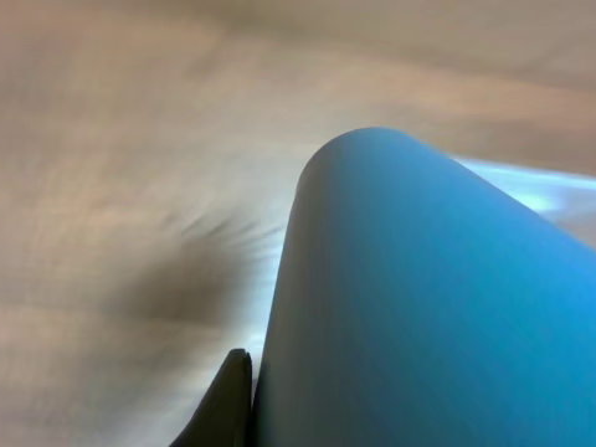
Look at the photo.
Q1. If I'm looking through this camera, how far away is pixel 260,215? No need to be exact. Tell me briefly.
A1. About 482 millimetres from the camera.

Q2. I need the actual distance from pixel 235,145 to pixel 81,181, not the on-screen one. No need to be exact. Answer in a sentence.
A2. They're about 184 millimetres apart.

Q3. Depth ordering question: pixel 235,145 in front of pixel 60,383 relative to the camera?
A3. no

Q4. Where along the depth axis is pixel 204,247, counting from the camera? No need to be exact. Tell me briefly.
A4. 461 millimetres, roughly.

Q5. Calculate the distance from pixel 204,247 to pixel 260,215. No need to be exact. Tell me briefly.
A5. roughly 76 millimetres

Q6. Is distance camera to pixel 81,181 smaller than 300 millimetres?
A6. no

Q7. Depth reading at pixel 554,183? No need to be exact. Tell me briefly.
A7. 425 millimetres from the camera.

